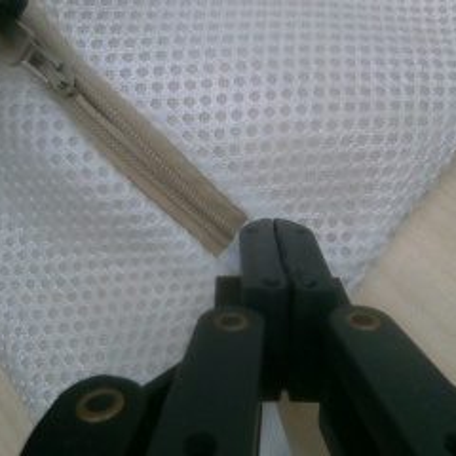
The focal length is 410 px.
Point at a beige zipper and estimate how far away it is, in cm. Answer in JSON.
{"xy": [177, 185], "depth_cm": 10.2}
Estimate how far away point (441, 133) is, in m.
0.114
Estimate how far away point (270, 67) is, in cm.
11.9
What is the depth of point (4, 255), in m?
0.115
